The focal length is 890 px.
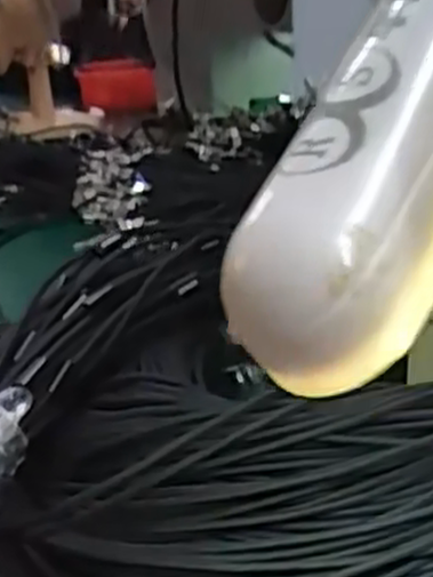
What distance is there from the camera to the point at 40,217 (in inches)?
40.22

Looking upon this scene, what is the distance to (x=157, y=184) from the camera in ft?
2.746

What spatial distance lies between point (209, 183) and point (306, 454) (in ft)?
1.704

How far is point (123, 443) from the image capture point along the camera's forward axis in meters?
0.381

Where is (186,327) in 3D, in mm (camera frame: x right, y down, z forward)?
(-15, 21, 469)

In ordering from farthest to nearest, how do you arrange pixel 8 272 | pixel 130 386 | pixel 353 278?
pixel 8 272 > pixel 130 386 > pixel 353 278

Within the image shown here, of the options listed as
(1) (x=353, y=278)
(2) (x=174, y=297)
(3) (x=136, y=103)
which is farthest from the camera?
(3) (x=136, y=103)

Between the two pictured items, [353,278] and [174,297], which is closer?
[353,278]

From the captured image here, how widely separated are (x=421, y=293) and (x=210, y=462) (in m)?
0.288

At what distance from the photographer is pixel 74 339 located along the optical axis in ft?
1.437

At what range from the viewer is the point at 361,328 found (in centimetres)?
9.1

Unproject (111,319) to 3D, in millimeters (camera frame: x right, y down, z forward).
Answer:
(-52, 16, 451)

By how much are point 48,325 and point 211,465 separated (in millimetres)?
125

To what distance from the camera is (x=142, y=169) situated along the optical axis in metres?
0.856

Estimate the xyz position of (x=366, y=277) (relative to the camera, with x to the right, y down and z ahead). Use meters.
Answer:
(0.015, -0.001, 0.090)

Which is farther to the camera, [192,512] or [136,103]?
[136,103]

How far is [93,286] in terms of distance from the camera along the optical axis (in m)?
0.466

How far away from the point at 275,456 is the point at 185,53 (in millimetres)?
954

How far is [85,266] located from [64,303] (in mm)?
29

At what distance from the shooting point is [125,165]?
872mm

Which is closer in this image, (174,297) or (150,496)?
(150,496)

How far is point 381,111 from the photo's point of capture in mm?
95

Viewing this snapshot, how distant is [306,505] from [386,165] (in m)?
0.295
